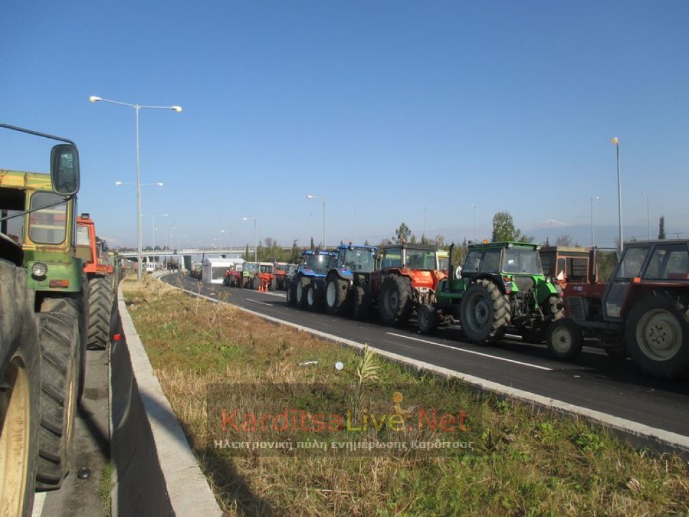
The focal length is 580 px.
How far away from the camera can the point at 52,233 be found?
6918mm

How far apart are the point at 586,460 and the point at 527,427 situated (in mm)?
679

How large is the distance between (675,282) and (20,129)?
861cm

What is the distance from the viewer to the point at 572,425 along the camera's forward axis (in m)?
4.97

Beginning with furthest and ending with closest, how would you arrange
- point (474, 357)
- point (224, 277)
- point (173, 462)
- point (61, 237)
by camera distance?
point (224, 277), point (474, 357), point (61, 237), point (173, 462)

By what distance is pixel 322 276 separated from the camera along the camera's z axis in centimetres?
2394

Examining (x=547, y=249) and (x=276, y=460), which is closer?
(x=276, y=460)

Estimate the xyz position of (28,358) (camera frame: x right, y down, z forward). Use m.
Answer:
(-1.57, 0.50, 2.88)

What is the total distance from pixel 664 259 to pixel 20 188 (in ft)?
28.8

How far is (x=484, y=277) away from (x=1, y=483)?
11.3 meters

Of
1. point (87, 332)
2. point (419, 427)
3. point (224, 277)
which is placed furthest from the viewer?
point (224, 277)

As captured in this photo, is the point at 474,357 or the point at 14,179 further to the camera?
the point at 474,357

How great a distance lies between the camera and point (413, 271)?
54.0 feet

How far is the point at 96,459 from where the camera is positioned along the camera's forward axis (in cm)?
555

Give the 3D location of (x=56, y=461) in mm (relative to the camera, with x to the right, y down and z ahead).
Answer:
(-1912, 1346, 3850)

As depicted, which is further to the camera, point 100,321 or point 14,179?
point 100,321

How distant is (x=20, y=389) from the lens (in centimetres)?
289

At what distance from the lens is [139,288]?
1026 inches

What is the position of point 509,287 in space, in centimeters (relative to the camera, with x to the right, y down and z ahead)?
(349, 61, 1226)

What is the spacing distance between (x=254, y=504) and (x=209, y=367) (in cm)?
414

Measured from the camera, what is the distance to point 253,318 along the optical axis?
14.8 metres

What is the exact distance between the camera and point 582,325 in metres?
10.3

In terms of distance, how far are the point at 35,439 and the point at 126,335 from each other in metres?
5.61
